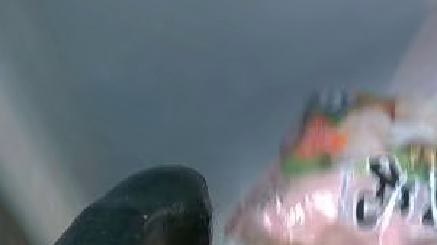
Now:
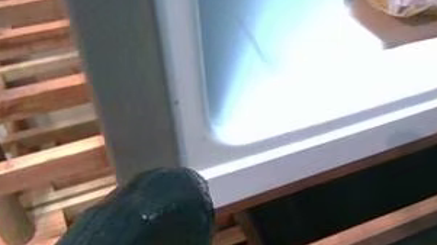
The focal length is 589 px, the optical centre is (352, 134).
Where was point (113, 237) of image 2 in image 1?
on the gripper
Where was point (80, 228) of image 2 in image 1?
on the gripper
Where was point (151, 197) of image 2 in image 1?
on the gripper
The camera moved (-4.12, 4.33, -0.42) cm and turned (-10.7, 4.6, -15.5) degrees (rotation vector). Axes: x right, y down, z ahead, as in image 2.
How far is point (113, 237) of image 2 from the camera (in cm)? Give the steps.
In image 1: it moves with the camera, so can't triangulate
Estimated depth ≈ 7.1 cm
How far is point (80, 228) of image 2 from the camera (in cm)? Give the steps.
In image 1: it moves with the camera, so can't triangulate
Estimated depth ≈ 7.3 cm
